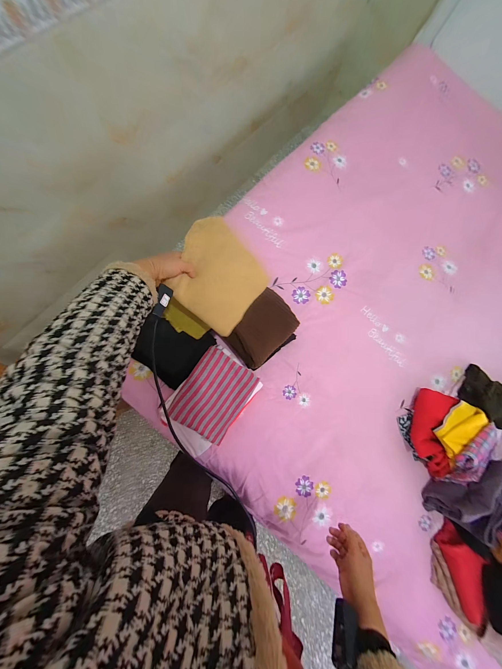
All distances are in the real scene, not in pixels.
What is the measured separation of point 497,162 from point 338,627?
1615mm

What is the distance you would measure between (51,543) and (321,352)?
2.463 ft

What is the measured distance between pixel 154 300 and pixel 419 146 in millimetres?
1237

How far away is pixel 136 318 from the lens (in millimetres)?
345

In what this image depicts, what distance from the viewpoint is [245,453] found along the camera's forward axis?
685 millimetres

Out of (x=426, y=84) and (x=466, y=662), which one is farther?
(x=426, y=84)

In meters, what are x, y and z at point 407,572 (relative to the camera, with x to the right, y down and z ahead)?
(0.473, 0.721, 0.691)

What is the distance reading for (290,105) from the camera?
46.91 inches

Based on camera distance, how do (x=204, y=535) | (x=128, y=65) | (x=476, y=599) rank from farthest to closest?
(x=476, y=599) > (x=128, y=65) > (x=204, y=535)

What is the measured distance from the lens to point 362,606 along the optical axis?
38.8cm

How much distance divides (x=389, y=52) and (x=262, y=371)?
175.4cm

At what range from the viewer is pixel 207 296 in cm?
51.6

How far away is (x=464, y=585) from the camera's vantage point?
65.4 cm

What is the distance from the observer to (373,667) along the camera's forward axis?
1.040ft

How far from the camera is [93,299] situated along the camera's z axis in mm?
298

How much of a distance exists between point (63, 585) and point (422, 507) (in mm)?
981

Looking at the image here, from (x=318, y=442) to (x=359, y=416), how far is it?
0.170 m

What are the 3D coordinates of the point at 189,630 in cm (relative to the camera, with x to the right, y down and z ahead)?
(-4.3, 20.8, 16.0)

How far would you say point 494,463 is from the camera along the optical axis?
668mm

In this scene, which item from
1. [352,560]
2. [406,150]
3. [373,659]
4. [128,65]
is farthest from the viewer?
[406,150]

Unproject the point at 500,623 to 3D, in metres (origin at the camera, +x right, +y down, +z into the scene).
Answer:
(0.704, 0.814, 0.643)

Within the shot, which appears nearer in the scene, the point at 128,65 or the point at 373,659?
the point at 373,659

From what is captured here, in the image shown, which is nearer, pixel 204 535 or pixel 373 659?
pixel 204 535
